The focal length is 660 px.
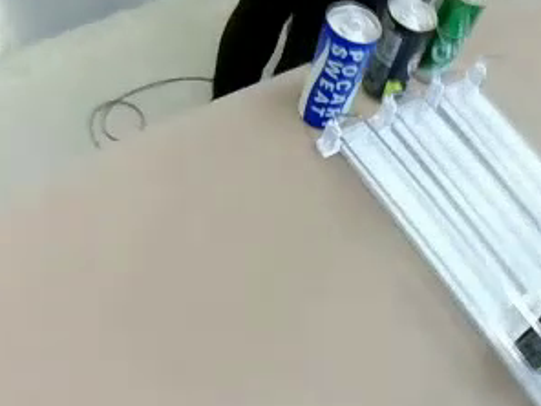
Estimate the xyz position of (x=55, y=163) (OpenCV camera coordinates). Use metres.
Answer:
(-0.562, -0.110, 1.676)

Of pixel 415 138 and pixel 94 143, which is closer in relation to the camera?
pixel 415 138

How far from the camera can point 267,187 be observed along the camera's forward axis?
650 millimetres

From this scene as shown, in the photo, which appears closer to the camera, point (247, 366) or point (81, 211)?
point (247, 366)

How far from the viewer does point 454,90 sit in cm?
75.6

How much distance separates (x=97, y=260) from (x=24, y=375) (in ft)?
0.399

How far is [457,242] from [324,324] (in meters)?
0.170

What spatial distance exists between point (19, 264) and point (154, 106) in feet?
4.323

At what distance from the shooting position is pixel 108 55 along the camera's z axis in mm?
1913

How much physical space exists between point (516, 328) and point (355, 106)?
0.965 ft

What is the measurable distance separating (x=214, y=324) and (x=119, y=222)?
131mm

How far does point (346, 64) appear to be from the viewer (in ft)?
2.047

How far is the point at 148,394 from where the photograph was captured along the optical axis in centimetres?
52.2

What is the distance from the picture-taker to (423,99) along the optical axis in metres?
0.735

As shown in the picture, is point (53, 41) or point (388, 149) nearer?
point (388, 149)

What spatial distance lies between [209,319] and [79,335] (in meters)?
0.113

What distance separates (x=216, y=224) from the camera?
2.027 feet

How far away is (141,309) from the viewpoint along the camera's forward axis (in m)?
0.560

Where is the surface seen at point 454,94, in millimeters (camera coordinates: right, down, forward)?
(213, -132, 757)

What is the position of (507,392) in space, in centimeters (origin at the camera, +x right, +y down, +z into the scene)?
(22.1, 17.7, 57.6)

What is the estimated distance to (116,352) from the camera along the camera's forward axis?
1.762 ft

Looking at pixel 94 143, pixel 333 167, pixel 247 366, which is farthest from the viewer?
pixel 94 143

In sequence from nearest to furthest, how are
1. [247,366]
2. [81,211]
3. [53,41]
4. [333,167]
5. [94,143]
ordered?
[247,366] → [81,211] → [333,167] → [94,143] → [53,41]
